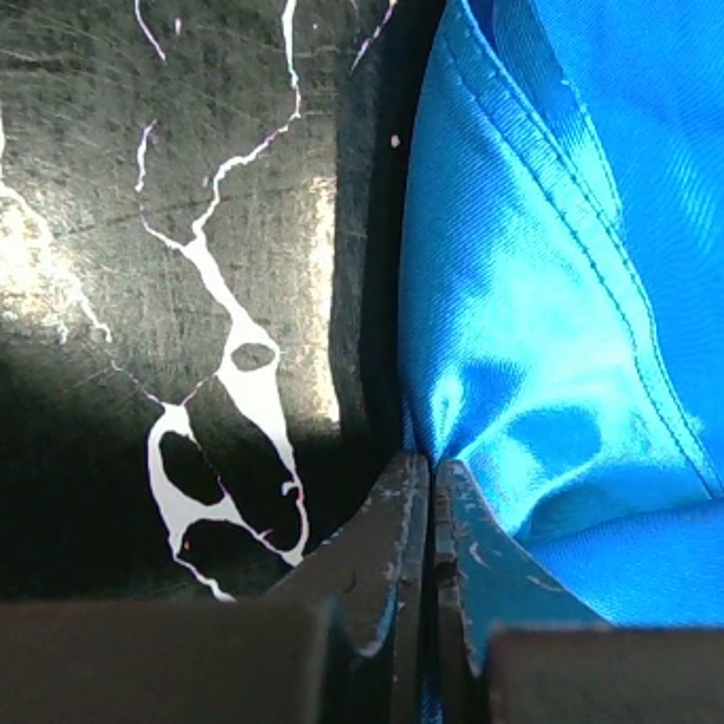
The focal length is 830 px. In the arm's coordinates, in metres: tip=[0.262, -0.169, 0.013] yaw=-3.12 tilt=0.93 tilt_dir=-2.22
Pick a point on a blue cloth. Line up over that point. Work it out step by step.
Blue cloth: at (706, 305)
Going straight down, the gripper lands at: (416, 471)
Gap right in the picture: about 0.086 m
Gap up in the picture: about 0.026 m
Picture right, in the arm's axes = (cos(yaw), sin(yaw)) = (cos(-3.12), sin(-3.12)) = (-1.000, -0.022)
Picture up, in the arm's axes = (-sin(yaw), cos(yaw)) = (0.022, -1.000)
Move = gap right * picture right + gap up * picture up = 0.086 * (-1.000, -0.022) + 0.026 * (0.022, -1.000) = (-0.085, -0.028) m
Goal = tip + move = (0.262, -0.169) + (-0.085, -0.028) = (0.177, -0.197) m
Distance to move = sqrt((-0.085)^2 + (-0.028)^2) = 0.089 m
Lined up before moving (within 0.02 m)? 0.089 >= 0.02, so no
